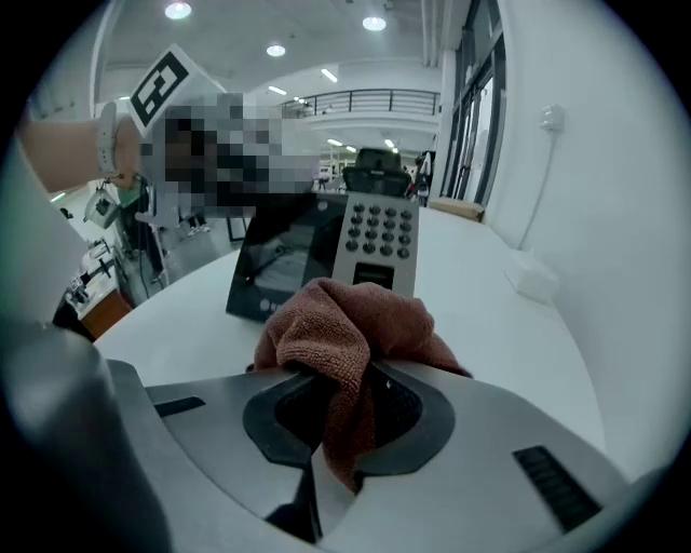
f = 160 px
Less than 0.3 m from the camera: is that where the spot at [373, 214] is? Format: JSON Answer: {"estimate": true}
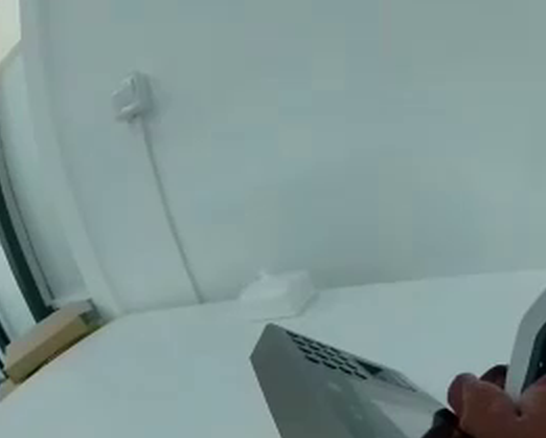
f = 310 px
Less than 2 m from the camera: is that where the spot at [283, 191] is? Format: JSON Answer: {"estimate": true}
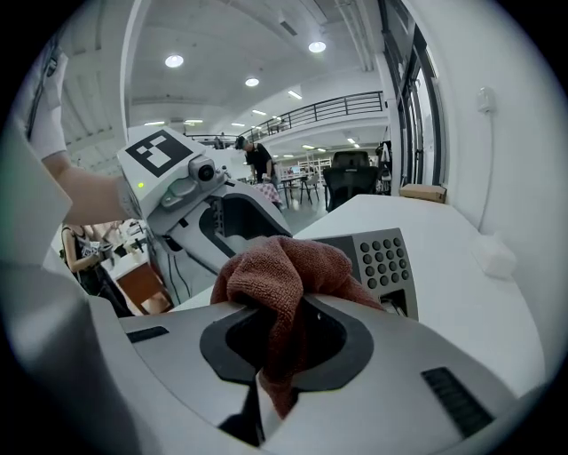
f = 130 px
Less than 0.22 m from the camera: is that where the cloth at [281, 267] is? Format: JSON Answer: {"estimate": true}
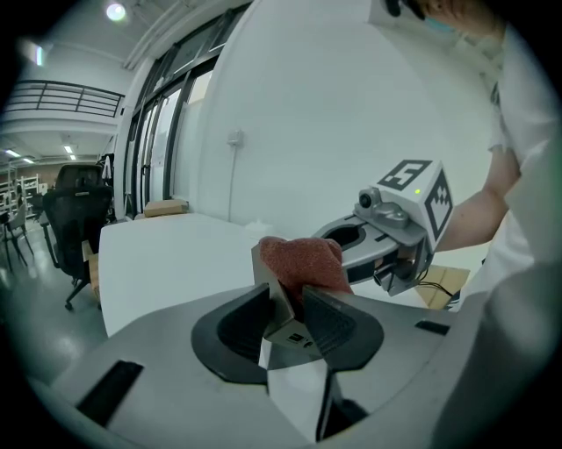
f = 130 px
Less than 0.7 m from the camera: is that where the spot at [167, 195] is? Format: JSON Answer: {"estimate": false}
